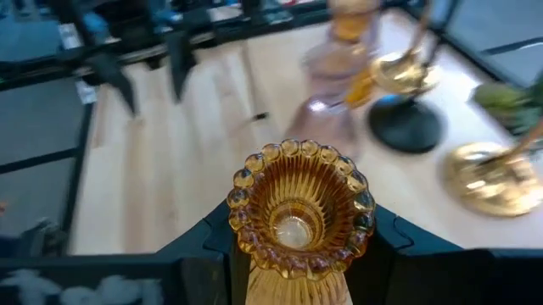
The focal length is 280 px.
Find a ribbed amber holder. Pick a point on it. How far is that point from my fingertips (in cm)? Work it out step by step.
Where the fingertips would meet: pixel (296, 197), depth ≈ 10.9 cm
Ribbed amber holder: pixel (300, 199), depth ≈ 8.9 cm
Forward = object depth - fingertip depth = 8.9 - 10.9 = -2.0 cm
Right of the fingertips ≈ -0.1 cm
Down from the fingertips ≈ -0.3 cm
Total distance = √(forward² + right² + down²) = √((-2.0)² + (-0.1)² + (-0.3)²) = 2.0 cm
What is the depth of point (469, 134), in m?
0.245
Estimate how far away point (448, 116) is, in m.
0.260
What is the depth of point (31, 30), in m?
2.457
